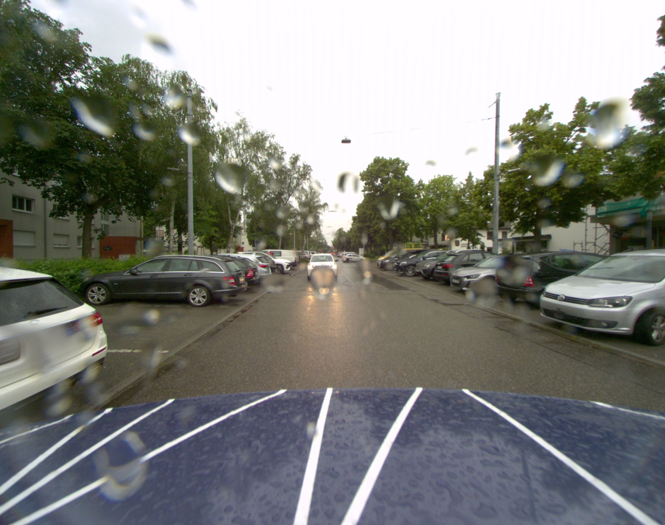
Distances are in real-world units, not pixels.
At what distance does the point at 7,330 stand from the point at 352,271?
2120 cm

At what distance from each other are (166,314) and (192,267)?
1.42 m

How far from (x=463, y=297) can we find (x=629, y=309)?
5.81 meters

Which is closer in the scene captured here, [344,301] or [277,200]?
[344,301]

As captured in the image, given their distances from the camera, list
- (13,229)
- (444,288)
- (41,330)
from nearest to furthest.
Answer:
(41,330), (444,288), (13,229)

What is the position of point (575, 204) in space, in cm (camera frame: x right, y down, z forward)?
(1574, -377, 1721)

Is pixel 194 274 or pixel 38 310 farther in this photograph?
pixel 194 274

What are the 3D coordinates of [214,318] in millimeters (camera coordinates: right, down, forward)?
(-3092, 1456, 6936)

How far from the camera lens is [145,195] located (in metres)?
20.1

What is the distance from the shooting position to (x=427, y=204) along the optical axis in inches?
1369

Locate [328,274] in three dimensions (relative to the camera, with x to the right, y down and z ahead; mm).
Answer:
(-219, 637, 14820)

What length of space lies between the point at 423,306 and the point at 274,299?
17.2 feet

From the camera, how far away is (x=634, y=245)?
18.1m

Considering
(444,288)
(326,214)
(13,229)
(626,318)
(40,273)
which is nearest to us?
(626,318)

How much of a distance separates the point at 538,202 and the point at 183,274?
71.5ft

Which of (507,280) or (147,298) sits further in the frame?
(507,280)

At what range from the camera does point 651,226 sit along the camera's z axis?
17.0 m

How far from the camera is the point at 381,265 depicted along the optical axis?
76.3 ft

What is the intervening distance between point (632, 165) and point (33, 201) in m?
38.0

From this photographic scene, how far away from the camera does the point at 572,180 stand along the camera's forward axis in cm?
1485

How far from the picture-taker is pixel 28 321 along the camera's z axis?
2.36 metres

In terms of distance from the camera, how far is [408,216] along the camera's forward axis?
3133cm

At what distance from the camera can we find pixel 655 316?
174 inches
